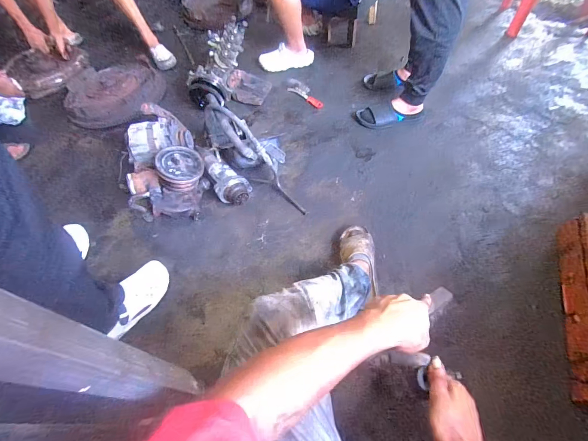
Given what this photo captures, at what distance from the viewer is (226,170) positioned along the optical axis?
104.8 cm

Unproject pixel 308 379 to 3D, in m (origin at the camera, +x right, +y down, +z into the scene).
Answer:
(0.017, 0.179, 0.328)

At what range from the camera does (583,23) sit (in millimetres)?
1670

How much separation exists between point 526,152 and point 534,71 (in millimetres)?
620

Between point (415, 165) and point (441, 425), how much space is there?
3.189ft

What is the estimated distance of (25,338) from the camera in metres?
0.18

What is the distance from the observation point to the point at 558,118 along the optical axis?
4.216ft

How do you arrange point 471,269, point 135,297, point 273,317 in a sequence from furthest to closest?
1. point 471,269
2. point 135,297
3. point 273,317

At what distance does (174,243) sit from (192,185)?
8.92 inches

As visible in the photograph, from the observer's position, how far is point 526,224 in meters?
0.98

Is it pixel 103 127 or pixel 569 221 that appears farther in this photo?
pixel 103 127

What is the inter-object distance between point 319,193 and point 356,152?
0.869ft

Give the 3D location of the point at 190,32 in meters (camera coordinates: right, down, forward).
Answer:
(-0.675, -1.229, 1.903)

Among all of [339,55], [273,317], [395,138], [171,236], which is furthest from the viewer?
[339,55]

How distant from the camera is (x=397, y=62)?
161.1 cm

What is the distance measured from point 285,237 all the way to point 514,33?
70.66 inches

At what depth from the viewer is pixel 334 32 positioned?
1.67 meters

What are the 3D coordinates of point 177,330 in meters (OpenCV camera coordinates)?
(-0.347, 0.329, 0.872)

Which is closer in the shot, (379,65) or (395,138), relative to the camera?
(395,138)

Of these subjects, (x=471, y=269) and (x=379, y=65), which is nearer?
(x=471, y=269)

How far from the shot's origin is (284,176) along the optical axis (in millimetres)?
1172

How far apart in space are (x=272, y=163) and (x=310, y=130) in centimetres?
37.1

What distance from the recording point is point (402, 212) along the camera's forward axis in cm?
106.3
